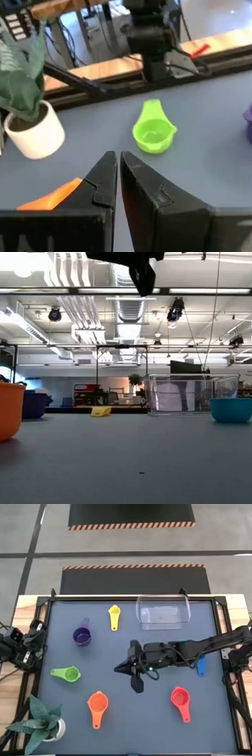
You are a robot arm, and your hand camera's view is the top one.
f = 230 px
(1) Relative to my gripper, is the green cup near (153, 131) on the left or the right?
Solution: right
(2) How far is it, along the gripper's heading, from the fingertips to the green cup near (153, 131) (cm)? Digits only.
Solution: 28.4
